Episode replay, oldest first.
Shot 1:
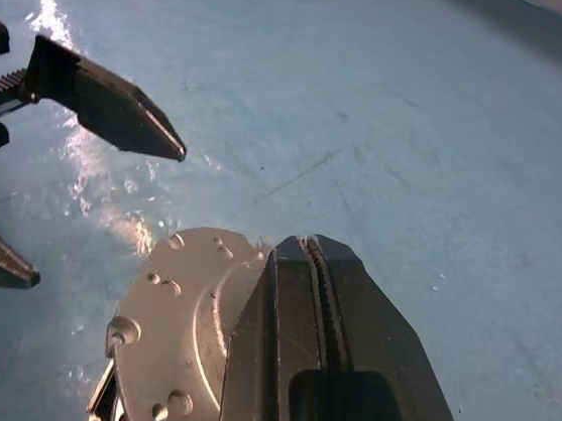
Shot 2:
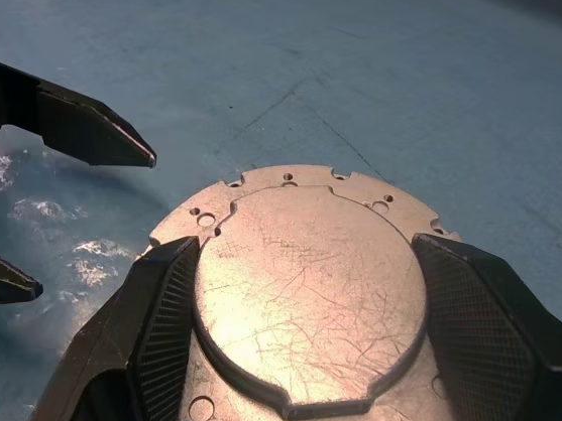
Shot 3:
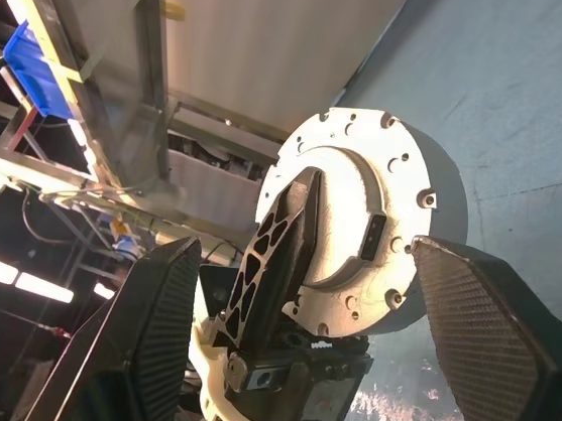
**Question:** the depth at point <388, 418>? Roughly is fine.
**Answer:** 27 cm

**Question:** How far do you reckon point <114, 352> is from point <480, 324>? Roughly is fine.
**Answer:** 7 cm

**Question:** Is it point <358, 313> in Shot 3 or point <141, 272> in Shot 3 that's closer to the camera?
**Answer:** point <141, 272> in Shot 3

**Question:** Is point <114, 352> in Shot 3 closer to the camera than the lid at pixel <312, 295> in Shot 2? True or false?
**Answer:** true

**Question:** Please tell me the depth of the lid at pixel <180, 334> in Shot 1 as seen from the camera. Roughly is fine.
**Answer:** 9 cm

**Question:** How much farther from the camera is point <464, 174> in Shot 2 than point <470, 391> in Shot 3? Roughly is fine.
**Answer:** 13 cm

